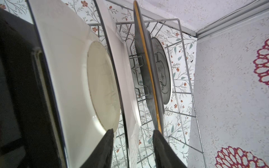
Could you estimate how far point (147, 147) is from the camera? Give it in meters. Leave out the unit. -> 0.364
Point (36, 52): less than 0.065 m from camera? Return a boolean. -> false
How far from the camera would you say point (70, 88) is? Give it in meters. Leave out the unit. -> 0.091
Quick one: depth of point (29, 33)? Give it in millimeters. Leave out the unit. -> 106
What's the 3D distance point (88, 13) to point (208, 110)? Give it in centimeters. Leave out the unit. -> 60.4
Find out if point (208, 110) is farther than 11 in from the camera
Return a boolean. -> true
